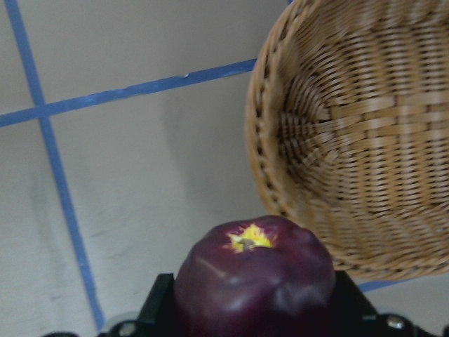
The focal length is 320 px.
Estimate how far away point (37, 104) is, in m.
0.276
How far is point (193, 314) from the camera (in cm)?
11.8
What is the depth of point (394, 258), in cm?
25.9
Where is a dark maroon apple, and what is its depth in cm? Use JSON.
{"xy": [257, 277], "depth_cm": 11.4}
